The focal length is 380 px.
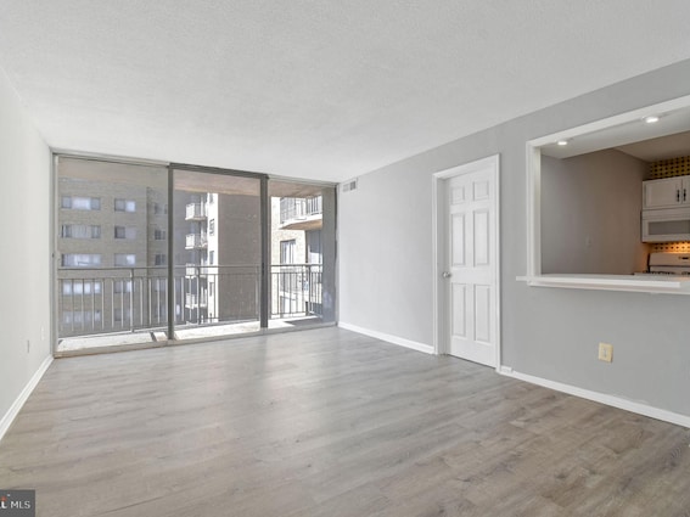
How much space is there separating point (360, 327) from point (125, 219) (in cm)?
364

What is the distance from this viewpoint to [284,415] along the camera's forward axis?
2733 millimetres

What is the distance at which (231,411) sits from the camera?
280cm

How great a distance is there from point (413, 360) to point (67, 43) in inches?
157

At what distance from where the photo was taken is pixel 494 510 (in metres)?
1.70

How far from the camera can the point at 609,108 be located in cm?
290

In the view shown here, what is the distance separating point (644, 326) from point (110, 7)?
3936mm

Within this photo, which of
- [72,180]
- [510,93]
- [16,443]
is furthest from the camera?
[72,180]

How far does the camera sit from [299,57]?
2.46 metres

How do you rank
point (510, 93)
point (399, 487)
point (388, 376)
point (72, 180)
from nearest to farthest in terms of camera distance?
point (399, 487)
point (510, 93)
point (388, 376)
point (72, 180)

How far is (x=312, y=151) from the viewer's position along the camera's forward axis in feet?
15.0

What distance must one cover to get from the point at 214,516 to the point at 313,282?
220 inches

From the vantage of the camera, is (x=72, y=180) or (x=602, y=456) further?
(x=72, y=180)

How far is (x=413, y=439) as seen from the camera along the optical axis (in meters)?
2.36

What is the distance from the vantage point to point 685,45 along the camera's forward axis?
2361 millimetres

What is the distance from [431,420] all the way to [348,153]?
3.24m

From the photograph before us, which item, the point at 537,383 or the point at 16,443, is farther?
the point at 537,383

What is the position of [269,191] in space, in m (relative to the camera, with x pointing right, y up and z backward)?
(-1.20, 1.06, -5.96)

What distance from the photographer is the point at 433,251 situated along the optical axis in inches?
178

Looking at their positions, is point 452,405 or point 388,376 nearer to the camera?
point 452,405

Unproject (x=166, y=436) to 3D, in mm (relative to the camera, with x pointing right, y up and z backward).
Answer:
(-1152, -1144, -2408)

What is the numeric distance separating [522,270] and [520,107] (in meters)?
1.46

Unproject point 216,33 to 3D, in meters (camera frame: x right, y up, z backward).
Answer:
(-0.75, 1.31, -2.19)
